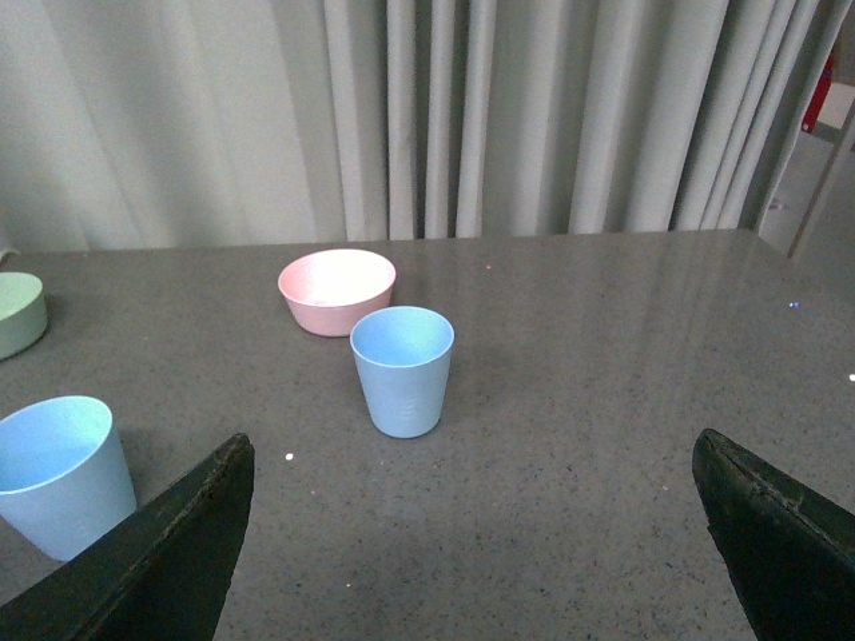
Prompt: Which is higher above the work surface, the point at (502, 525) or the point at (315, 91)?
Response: the point at (315, 91)

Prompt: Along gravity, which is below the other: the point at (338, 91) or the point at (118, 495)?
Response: the point at (118, 495)

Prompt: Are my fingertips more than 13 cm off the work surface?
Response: yes

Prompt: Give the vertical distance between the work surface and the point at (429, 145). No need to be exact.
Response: 13 cm

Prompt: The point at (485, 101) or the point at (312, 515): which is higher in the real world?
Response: the point at (485, 101)

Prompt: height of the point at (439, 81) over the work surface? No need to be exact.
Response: 21 cm

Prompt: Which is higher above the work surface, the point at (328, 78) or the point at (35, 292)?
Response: the point at (328, 78)

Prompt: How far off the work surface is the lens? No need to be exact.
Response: 30 cm

